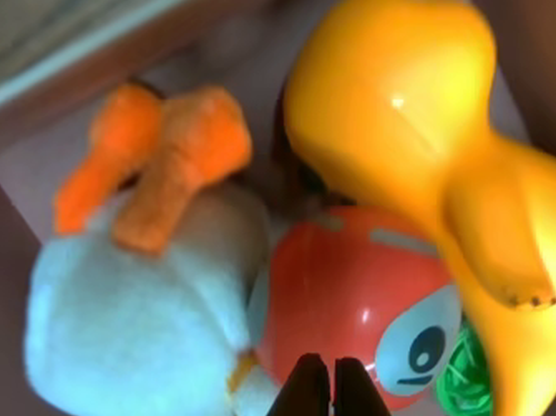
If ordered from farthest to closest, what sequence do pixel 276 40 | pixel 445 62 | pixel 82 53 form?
1. pixel 276 40
2. pixel 445 62
3. pixel 82 53

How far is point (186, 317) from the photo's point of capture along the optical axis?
14.3 centimetres

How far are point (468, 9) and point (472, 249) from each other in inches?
2.67

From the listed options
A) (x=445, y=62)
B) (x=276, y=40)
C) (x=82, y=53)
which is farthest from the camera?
(x=276, y=40)

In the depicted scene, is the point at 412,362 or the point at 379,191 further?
the point at 379,191

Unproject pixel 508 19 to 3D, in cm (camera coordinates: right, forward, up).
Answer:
(7.5, 16.5, 6.1)

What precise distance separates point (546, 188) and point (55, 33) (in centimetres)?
17.3

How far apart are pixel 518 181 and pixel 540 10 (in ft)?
0.162

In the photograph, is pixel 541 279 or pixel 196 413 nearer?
pixel 541 279

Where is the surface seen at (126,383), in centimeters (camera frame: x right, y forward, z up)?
(-3.8, 14.4, -4.5)

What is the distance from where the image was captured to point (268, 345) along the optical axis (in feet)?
0.437

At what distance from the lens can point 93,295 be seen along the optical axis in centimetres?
14.5

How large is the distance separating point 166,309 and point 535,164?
108mm

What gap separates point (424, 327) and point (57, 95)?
0.371ft

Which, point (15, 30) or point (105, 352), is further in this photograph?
point (15, 30)

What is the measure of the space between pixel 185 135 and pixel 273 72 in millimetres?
56

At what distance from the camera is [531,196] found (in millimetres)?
138

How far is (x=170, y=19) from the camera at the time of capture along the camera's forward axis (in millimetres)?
127

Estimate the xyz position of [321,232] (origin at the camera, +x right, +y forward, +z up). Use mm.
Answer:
(11, 136, -6)

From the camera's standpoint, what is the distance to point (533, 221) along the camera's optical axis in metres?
0.135

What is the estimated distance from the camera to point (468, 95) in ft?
0.463

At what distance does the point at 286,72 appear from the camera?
0.645ft

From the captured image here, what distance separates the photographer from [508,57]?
180 millimetres
